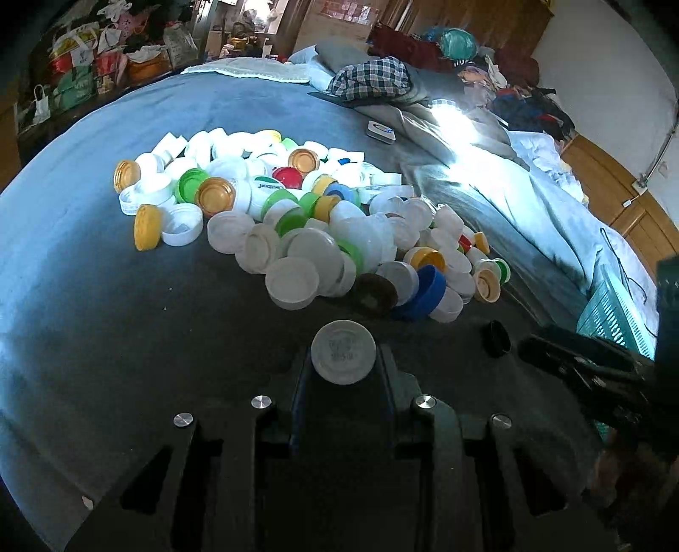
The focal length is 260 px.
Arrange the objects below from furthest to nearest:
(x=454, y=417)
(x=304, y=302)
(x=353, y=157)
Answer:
(x=353, y=157) → (x=304, y=302) → (x=454, y=417)

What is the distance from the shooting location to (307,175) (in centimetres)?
21.9

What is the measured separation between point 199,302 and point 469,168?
0.593 m

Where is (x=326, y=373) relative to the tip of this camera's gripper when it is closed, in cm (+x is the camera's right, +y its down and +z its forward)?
(-0.6, 0.2, -2.2)

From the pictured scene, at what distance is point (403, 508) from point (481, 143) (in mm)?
834

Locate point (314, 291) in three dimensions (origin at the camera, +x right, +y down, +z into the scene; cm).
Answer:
(-1.3, 0.2, 13.7)

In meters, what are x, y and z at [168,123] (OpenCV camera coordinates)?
(-0.237, -0.227, 0.248)

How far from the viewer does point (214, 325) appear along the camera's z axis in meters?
0.121

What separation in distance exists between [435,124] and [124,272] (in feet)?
2.423

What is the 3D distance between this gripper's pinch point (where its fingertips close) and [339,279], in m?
0.045

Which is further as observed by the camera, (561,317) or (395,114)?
(395,114)

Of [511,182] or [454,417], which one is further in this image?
[511,182]

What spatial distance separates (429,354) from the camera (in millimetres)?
157

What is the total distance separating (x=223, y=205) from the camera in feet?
0.516

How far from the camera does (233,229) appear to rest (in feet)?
0.510

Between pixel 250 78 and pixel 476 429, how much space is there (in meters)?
0.851

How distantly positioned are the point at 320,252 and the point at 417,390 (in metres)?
0.094

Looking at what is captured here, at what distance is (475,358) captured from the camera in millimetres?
169

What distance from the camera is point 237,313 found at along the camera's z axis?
130 millimetres

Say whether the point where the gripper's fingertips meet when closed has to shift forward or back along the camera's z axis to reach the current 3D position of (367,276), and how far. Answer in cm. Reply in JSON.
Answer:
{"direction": "forward", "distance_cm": 2.9}

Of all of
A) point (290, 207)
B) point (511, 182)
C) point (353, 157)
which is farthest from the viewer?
point (511, 182)

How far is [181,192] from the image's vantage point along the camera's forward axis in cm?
15.0

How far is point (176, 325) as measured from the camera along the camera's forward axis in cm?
11.3

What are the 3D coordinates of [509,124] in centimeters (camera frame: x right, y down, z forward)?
(97.5, -93.9, 104.4)

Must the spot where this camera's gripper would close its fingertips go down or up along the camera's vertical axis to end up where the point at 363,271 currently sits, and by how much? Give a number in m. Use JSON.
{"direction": "up", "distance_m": 0.045}

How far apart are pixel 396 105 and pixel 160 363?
737 mm

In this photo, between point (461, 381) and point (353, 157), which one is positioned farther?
point (353, 157)
